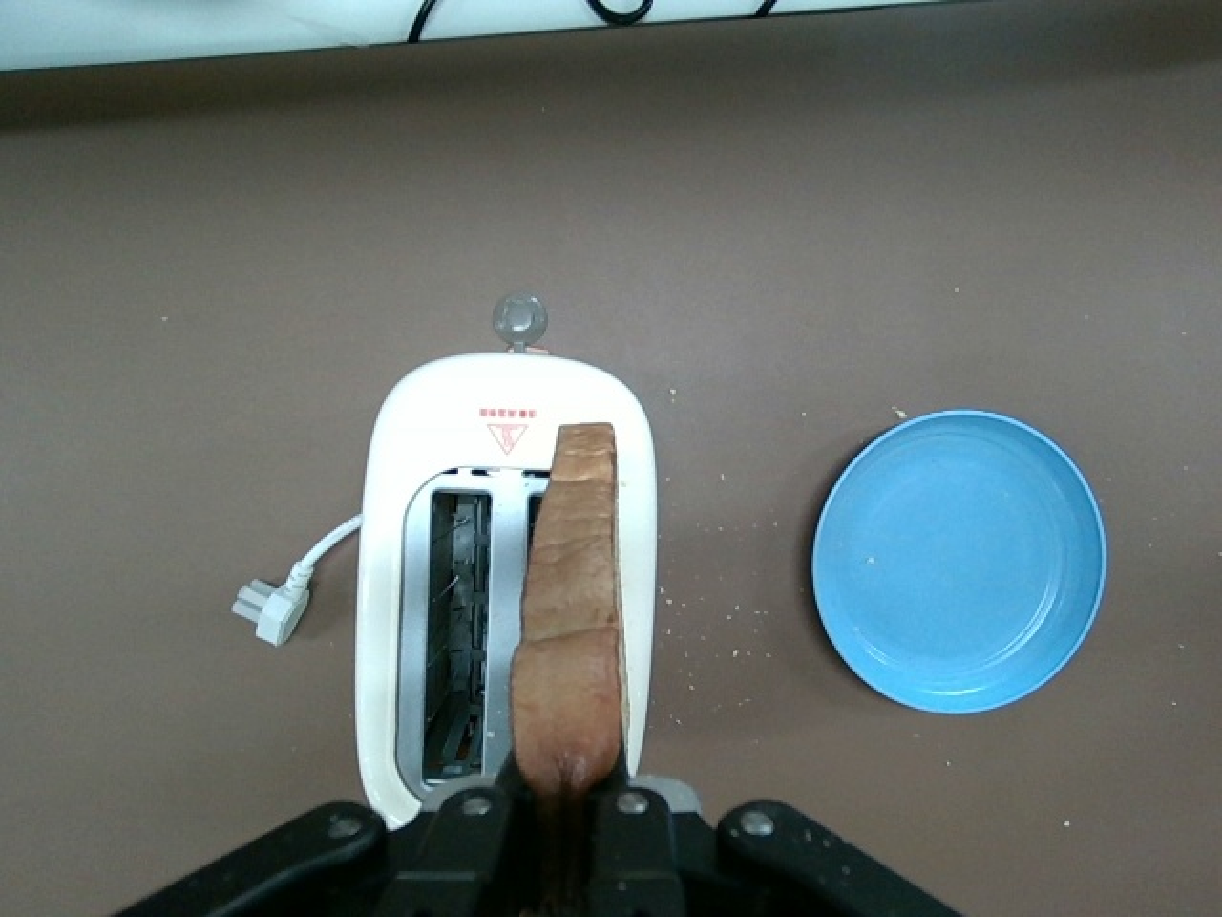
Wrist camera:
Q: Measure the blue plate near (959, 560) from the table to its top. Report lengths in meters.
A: 0.023 meters
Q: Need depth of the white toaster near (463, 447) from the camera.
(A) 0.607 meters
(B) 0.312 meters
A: B
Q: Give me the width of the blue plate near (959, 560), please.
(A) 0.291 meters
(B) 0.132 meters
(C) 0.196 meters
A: C
